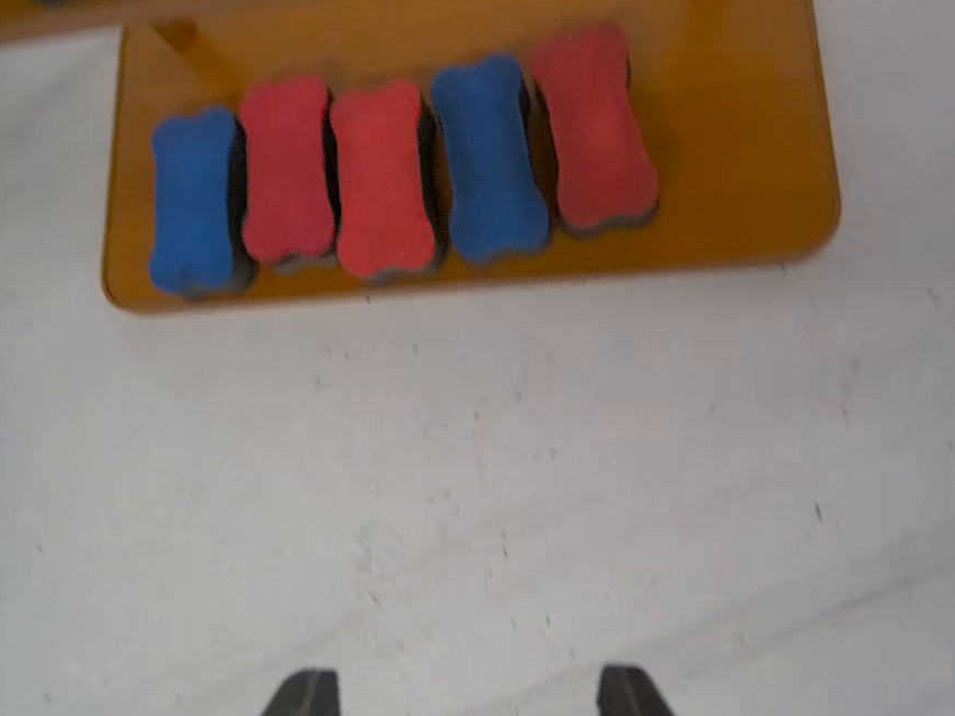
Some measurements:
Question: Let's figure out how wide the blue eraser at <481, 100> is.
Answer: 3.1 cm

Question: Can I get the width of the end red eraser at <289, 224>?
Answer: 3.3 cm

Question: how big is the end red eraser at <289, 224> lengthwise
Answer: 6.9 cm

